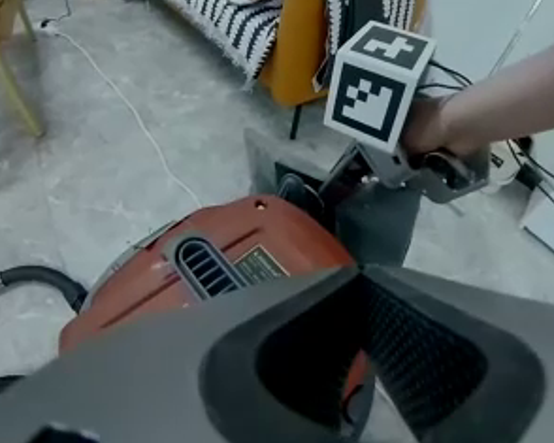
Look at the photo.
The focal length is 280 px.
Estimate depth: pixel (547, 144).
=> 79.0 cm
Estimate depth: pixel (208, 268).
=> 21.6 cm
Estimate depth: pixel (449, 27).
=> 81.7 cm
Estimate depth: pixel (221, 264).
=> 21.6 cm
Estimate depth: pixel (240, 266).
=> 25.7 cm
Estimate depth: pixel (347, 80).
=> 18.4 cm
